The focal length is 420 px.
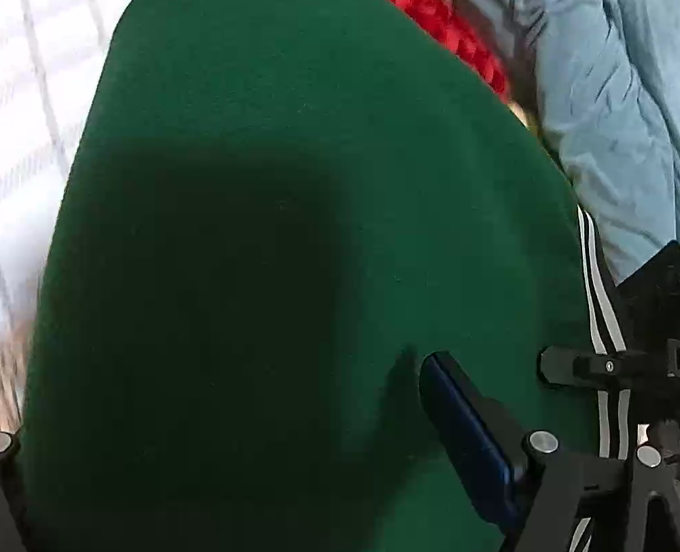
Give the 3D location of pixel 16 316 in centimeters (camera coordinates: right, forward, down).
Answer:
(-16.6, 17.0, 2.6)

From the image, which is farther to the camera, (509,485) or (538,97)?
(538,97)

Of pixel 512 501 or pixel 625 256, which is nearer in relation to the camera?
pixel 512 501

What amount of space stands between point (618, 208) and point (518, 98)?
0.25 m

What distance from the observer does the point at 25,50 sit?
0.19m

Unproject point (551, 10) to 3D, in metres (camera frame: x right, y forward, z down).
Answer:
(0.328, 0.460, -0.364)

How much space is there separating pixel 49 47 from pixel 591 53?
26.43 inches

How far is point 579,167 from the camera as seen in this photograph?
0.58 metres

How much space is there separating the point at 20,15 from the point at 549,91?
65.2 centimetres

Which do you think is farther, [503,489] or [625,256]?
[625,256]

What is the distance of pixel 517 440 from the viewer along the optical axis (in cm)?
8.0

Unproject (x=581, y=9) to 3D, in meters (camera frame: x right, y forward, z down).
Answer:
(0.382, 0.449, -0.369)

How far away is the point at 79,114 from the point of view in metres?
0.21

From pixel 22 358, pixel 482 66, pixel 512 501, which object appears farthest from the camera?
pixel 482 66

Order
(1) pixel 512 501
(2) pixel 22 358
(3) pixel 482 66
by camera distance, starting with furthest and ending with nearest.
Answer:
(3) pixel 482 66 > (2) pixel 22 358 > (1) pixel 512 501

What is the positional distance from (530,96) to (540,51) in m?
0.08

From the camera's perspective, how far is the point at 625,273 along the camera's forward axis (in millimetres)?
627

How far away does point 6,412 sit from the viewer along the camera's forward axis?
0.16m

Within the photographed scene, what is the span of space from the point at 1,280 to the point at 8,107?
114mm

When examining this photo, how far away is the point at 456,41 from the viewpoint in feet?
1.65

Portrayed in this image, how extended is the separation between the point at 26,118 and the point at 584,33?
0.68 meters

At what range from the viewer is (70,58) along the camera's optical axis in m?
0.21

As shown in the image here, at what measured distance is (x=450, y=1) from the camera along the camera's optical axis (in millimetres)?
547
